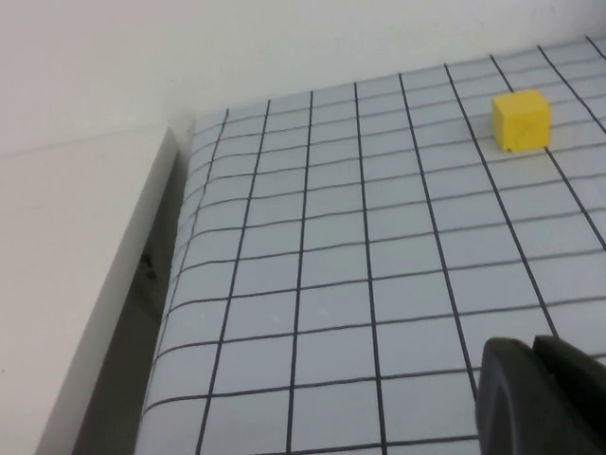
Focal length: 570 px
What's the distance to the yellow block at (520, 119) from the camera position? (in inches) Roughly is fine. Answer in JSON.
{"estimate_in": 17}
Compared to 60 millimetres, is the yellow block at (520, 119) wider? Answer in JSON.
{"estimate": false}
